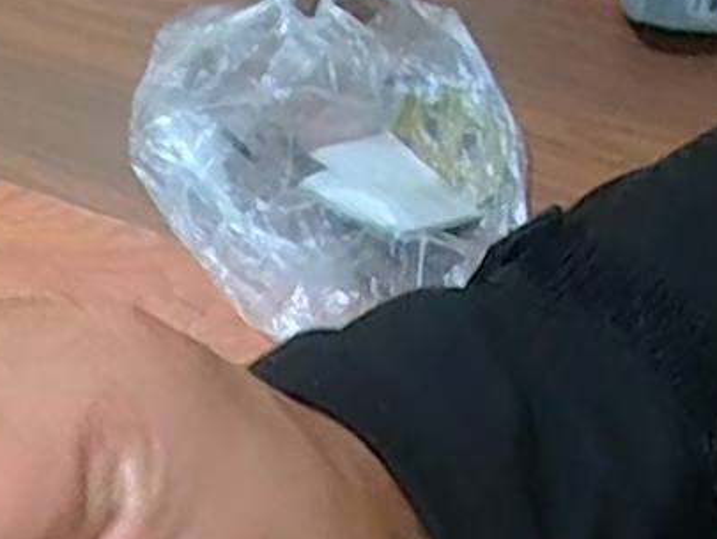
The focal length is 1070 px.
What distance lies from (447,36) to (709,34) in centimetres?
16.6

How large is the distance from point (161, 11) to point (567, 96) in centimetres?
29.0

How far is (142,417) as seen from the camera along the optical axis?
0.406 feet

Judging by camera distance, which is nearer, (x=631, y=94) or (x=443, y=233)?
(x=443, y=233)

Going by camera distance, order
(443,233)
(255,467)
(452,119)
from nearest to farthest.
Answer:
(255,467) → (443,233) → (452,119)

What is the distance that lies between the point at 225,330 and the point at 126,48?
229 millimetres

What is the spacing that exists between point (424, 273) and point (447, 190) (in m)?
0.08

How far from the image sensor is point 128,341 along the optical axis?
0.13 metres

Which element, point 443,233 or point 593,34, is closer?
point 443,233

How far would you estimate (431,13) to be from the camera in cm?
69.2

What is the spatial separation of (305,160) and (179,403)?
21.88 inches

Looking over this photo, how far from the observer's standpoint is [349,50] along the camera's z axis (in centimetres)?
66.4

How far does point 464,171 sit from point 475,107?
41mm

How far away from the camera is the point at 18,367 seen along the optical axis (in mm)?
124

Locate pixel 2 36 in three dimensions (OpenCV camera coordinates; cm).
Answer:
(-26.1, -17.1, 76.6)

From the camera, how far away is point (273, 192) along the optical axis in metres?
0.65

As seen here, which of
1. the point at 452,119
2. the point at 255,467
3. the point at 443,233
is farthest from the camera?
the point at 452,119

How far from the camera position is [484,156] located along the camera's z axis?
68.2 cm

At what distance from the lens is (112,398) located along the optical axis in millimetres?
123

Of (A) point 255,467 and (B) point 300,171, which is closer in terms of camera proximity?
(A) point 255,467

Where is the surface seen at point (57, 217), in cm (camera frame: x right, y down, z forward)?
(-19.8, -3.4, 69.0)

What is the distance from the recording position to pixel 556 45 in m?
0.73

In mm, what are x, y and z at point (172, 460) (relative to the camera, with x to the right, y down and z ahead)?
(-22, 22, 124)
